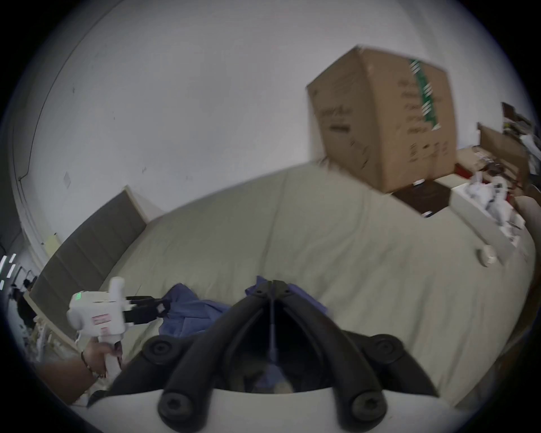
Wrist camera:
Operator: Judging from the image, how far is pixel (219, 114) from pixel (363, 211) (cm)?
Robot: 93
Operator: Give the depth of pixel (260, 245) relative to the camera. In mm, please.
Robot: 436
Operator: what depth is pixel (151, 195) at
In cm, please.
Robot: 105
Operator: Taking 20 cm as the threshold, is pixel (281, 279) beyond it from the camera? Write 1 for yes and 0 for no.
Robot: 1
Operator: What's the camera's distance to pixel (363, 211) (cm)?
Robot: 42
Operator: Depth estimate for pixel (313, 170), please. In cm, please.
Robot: 82
